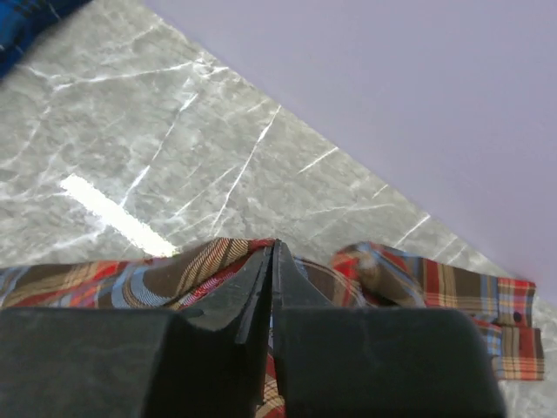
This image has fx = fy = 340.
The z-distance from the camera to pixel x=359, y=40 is 29.4 cm.
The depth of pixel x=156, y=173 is 39.1 cm.
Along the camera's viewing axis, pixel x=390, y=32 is 27.0 cm out.
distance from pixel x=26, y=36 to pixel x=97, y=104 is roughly 10.6 cm
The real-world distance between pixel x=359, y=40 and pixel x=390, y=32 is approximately 3.1 cm.
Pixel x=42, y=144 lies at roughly 37.5 cm from the camera.
